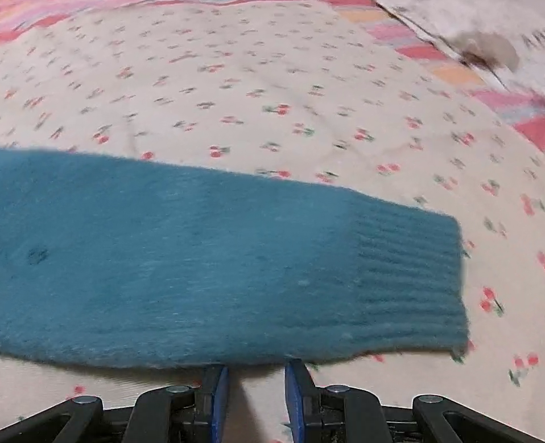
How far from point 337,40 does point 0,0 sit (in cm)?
69.6

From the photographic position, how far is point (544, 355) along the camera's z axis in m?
0.167

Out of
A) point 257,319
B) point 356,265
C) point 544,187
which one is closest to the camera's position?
point 257,319

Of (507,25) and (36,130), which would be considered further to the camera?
(507,25)

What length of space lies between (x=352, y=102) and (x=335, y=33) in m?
0.183

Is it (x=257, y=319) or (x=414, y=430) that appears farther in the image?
(x=257, y=319)

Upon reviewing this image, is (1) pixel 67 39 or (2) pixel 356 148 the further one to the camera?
(1) pixel 67 39

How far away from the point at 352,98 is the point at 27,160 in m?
0.245

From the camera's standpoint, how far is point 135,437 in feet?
0.224

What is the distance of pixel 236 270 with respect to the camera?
18.5 centimetres

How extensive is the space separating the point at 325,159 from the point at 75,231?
154mm

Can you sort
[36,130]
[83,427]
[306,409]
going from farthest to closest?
[36,130], [306,409], [83,427]

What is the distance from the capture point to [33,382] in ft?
0.474

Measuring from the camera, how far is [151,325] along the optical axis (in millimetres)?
162

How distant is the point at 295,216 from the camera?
21.2 cm

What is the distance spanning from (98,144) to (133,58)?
0.521 ft

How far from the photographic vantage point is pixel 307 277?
0.610 feet

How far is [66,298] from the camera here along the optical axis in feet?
0.545

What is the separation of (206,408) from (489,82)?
1.421ft

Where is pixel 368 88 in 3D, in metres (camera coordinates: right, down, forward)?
(0.083, -0.116, 0.350)

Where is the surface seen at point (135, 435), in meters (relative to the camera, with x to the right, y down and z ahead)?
(-0.026, 0.040, 0.069)

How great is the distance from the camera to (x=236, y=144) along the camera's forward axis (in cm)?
27.2

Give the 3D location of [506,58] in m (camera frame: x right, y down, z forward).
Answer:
(0.264, -0.193, 0.407)
